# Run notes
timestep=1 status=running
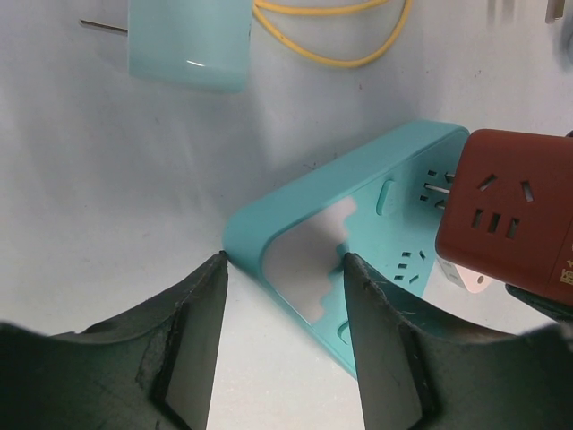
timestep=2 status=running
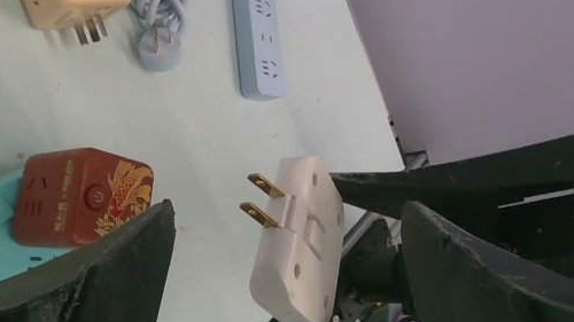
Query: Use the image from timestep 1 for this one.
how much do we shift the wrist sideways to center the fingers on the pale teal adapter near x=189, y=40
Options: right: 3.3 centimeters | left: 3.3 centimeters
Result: left: 3.3 centimeters
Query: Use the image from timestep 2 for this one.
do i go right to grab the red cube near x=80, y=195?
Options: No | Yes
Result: No
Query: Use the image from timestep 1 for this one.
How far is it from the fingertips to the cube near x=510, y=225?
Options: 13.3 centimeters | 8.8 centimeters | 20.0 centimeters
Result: 8.8 centimeters
